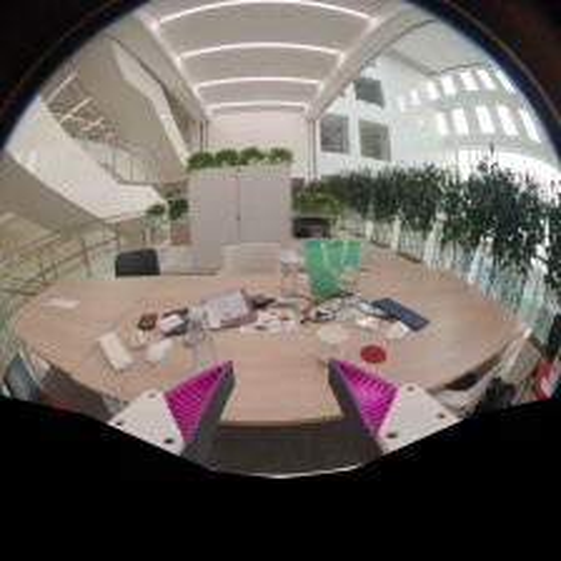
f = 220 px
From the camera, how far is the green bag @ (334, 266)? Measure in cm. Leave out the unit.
101.0
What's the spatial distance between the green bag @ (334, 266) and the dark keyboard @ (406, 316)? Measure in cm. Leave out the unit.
41.0
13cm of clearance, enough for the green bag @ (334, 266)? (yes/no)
no
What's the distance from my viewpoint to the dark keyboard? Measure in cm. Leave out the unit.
81.0
